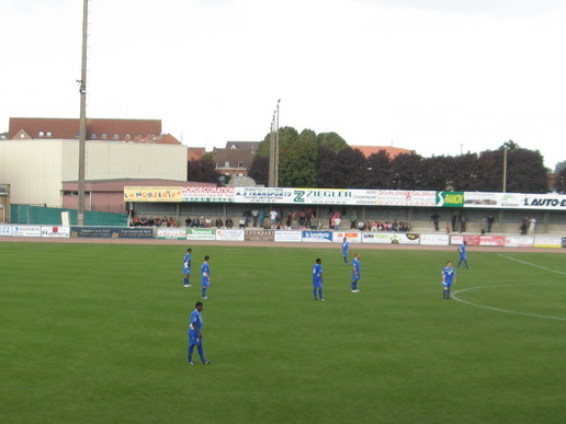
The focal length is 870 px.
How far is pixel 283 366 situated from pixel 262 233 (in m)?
48.5

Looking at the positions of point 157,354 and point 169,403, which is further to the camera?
point 157,354

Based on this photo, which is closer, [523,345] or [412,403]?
[412,403]

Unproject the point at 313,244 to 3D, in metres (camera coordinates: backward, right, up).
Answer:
(-68.31, 2.35, -2.63)

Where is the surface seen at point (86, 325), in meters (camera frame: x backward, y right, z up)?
(-27.46, -6.33, -3.67)

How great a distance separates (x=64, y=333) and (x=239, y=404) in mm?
9652

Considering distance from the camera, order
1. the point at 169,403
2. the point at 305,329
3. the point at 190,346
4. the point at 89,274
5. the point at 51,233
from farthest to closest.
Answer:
the point at 51,233 → the point at 89,274 → the point at 305,329 → the point at 190,346 → the point at 169,403

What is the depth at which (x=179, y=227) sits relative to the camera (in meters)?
74.6

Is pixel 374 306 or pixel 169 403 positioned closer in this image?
pixel 169 403

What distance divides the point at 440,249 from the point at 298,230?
11551 millimetres

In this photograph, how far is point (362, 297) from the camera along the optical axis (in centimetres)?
3624

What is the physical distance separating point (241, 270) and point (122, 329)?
2009 cm

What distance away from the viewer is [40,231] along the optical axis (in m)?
69.5

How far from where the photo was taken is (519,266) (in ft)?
174

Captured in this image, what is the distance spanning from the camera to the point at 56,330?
1044 inches

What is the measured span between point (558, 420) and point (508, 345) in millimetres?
8081

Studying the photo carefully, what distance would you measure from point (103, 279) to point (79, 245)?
77.9 ft

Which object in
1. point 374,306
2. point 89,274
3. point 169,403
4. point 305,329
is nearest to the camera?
point 169,403

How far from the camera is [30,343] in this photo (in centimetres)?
2427

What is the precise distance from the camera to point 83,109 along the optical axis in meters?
66.3

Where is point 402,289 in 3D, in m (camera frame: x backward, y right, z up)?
(-39.41, 5.38, -3.55)

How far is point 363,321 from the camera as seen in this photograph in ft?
97.3

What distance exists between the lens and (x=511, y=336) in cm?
2724
